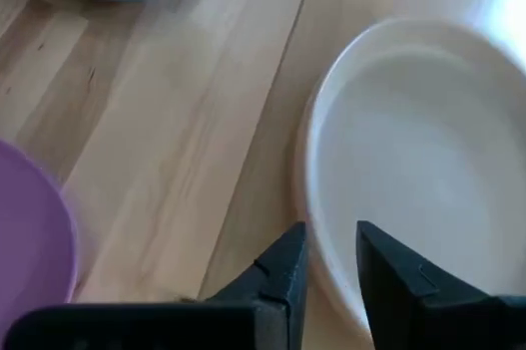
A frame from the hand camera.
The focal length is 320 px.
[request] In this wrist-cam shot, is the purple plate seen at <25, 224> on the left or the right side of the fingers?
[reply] Left.
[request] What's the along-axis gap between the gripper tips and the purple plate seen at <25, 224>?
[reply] About 10.4 cm.
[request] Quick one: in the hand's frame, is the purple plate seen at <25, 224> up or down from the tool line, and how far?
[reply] Down 5.3 cm.
